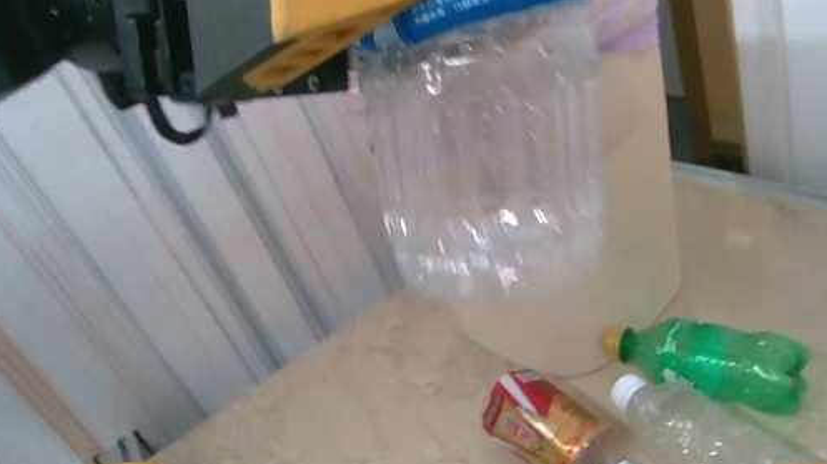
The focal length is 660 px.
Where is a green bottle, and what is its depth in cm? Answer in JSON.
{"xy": [729, 363], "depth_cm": 50.5}
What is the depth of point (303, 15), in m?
0.15
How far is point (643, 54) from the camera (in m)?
0.51
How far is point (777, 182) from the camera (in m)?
0.85
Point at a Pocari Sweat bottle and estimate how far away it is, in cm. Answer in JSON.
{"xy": [478, 80], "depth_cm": 16.1}
